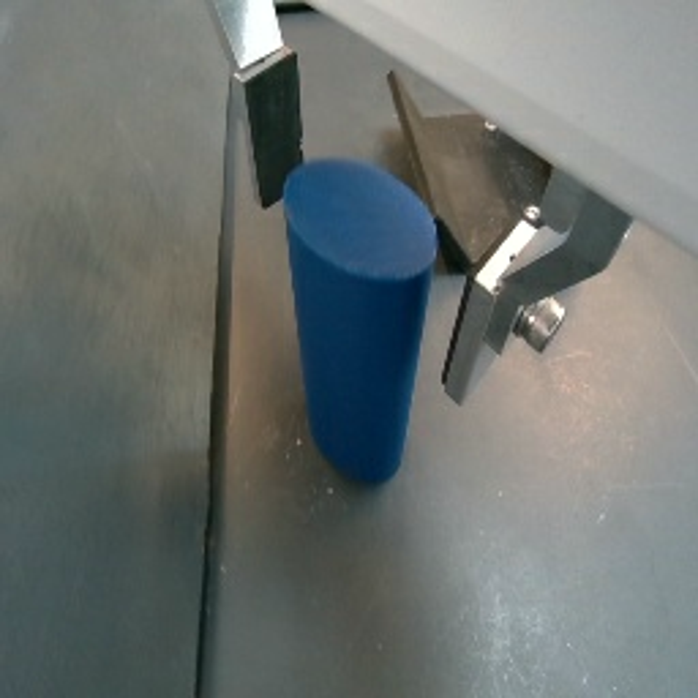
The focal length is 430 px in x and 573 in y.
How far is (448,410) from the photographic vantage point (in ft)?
0.702

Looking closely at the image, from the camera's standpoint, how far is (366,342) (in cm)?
13.4

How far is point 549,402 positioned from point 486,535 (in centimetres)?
6.6

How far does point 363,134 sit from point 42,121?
0.684ft

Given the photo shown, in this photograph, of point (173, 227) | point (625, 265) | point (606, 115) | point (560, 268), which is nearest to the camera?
point (606, 115)

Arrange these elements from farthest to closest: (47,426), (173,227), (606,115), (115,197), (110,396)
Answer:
1. (173,227)
2. (115,197)
3. (110,396)
4. (47,426)
5. (606,115)

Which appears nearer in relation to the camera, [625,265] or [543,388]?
[543,388]

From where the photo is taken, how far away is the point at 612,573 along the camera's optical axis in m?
0.176

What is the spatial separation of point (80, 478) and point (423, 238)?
134 millimetres

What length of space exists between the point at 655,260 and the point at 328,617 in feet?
0.821

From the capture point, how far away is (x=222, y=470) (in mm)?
201

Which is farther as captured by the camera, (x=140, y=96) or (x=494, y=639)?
(x=140, y=96)

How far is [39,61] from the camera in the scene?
8.41 inches

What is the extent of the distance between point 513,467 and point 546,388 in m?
0.041

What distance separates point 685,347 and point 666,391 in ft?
0.095

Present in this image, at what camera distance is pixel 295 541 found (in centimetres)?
18.6

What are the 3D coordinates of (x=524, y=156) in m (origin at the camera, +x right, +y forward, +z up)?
(0.130, 0.298, 0.102)

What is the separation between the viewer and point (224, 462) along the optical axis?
20.3cm

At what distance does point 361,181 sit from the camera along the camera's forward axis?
13.7 cm

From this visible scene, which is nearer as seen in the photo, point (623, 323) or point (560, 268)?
point (560, 268)

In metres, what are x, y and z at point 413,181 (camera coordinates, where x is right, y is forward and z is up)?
(0.051, 0.300, 0.089)

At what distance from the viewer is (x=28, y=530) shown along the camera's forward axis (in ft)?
0.441

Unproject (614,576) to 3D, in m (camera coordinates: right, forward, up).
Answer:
(0.114, 0.176, -0.071)
